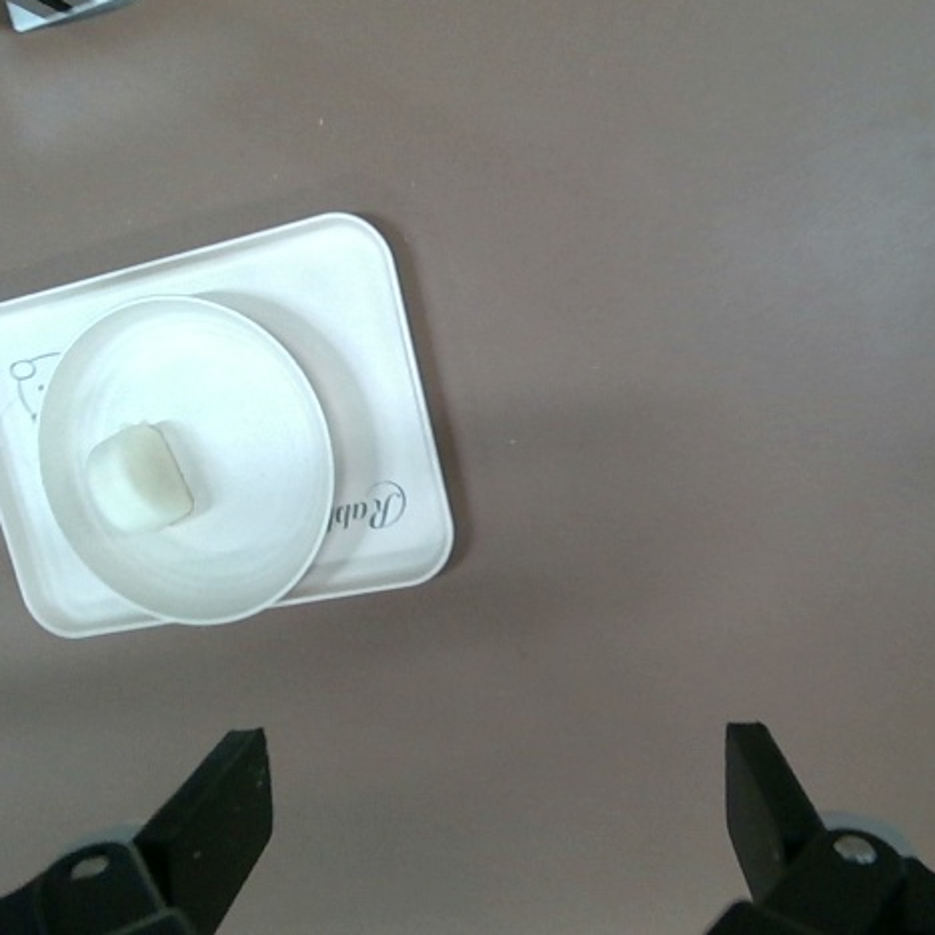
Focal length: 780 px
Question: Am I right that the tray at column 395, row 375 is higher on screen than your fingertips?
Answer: Yes.

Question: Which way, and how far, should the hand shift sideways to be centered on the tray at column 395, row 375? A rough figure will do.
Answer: Roughly 3in left.

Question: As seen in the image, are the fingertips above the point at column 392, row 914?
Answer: Yes.

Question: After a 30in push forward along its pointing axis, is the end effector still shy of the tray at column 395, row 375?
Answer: no

